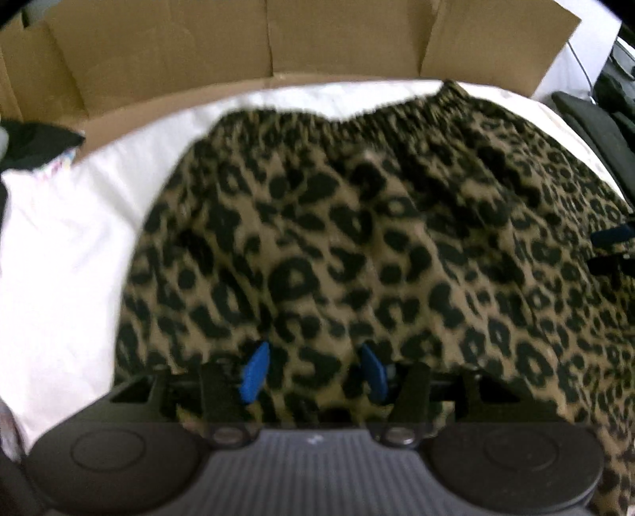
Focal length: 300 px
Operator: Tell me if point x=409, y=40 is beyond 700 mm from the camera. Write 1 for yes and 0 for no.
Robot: 0
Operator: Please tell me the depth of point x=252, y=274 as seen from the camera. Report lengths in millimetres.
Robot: 169 mm or so.
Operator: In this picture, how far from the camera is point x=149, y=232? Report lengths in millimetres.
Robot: Looks like 179 mm.
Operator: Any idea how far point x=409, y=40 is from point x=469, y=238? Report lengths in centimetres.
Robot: It comes to 33.7 cm.
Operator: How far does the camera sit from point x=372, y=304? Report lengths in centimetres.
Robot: Its depth is about 16.8 cm.
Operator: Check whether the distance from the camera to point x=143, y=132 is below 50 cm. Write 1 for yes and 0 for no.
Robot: 1
